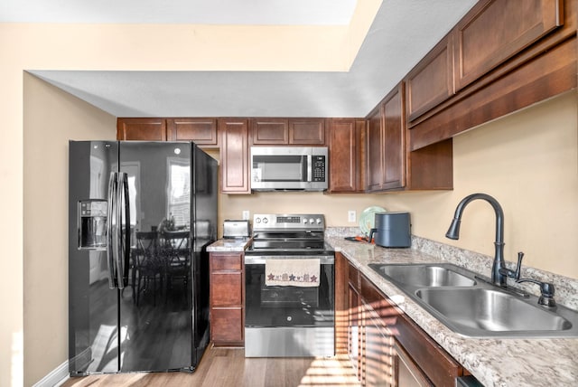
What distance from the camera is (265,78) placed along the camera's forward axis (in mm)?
1825

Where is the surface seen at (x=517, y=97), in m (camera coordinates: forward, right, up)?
(0.91, 0.77, 0.32)

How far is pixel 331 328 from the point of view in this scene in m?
2.25

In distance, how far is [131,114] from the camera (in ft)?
8.36

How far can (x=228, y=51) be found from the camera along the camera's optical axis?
5.68 feet

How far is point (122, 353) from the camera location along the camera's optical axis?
1.96 m

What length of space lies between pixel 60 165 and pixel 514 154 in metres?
2.80

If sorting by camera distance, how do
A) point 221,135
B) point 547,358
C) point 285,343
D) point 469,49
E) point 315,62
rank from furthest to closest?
point 221,135
point 285,343
point 315,62
point 469,49
point 547,358

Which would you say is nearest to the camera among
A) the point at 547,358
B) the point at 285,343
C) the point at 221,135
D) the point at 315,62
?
the point at 547,358

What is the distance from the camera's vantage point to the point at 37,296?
5.87 feet

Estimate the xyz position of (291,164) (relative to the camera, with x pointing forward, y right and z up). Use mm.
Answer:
(2635, 22, 286)

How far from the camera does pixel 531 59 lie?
856mm

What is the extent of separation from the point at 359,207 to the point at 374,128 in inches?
36.5

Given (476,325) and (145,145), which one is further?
(145,145)

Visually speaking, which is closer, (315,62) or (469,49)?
(469,49)

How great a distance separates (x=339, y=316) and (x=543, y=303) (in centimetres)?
150

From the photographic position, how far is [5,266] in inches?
66.9

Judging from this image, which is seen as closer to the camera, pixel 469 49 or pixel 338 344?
pixel 469 49

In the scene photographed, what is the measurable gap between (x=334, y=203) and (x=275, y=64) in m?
1.68

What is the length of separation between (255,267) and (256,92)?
139 centimetres

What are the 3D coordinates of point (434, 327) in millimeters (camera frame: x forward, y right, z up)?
(846, 455, -419)

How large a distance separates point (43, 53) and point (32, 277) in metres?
1.43

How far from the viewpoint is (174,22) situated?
5.65ft
